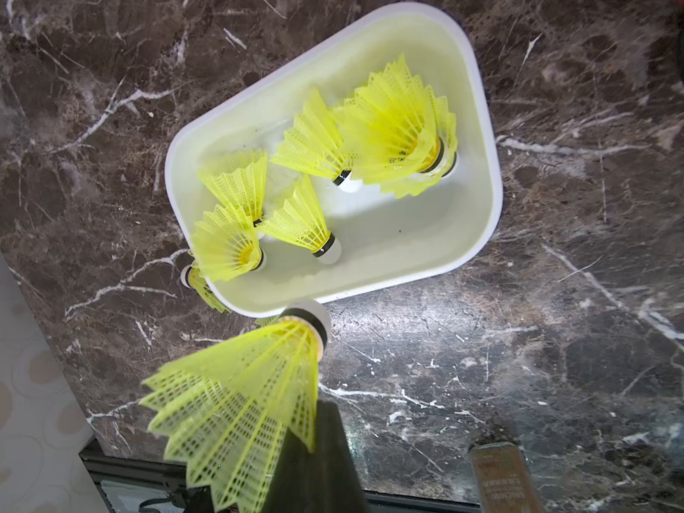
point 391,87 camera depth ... 0.18 m.
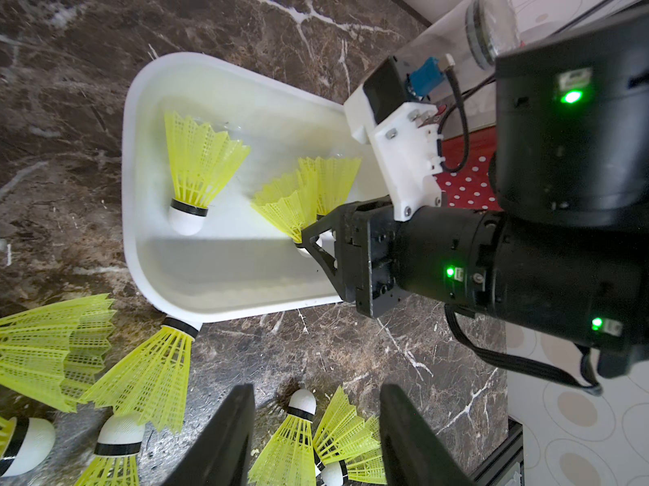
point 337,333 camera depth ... 0.32 m.
